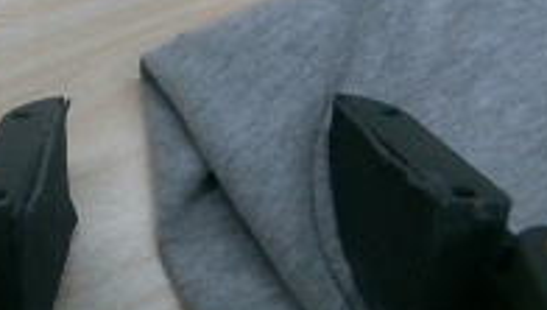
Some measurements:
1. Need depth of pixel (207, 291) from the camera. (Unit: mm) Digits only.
103
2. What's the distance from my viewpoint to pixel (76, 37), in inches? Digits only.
5
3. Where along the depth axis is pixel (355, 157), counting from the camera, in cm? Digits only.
9
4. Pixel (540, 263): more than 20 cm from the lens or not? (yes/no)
no
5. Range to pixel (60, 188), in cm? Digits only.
8
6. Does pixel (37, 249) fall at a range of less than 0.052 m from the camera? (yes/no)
no
